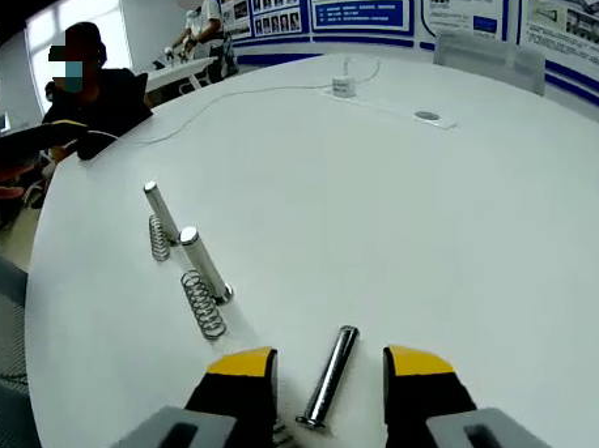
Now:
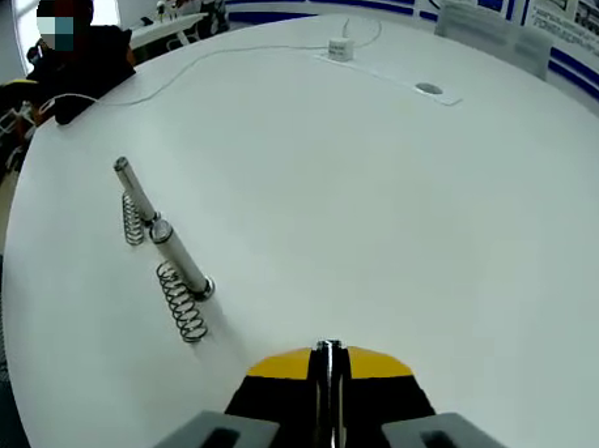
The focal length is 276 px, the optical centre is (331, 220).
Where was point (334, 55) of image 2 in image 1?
[338, 92]
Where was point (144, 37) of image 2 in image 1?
[157, 80]
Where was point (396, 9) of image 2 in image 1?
[397, 43]
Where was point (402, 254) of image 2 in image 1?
[403, 258]
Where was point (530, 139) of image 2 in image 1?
[526, 150]
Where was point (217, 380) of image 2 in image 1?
hidden
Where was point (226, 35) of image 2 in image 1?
[236, 78]
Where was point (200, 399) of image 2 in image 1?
hidden
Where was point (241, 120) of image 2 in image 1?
[255, 154]
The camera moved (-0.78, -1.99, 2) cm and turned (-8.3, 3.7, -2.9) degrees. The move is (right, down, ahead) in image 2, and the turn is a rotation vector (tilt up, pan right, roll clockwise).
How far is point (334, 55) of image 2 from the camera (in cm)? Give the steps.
Match in image 1: (338, 92)
Lens distortion: too large to triangulate
Estimated depth ≈ 40.9 cm
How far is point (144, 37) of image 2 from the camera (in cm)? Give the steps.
Match in image 1: (157, 80)
Lens distortion: too large to triangulate
Estimated depth ≈ 128.7 cm
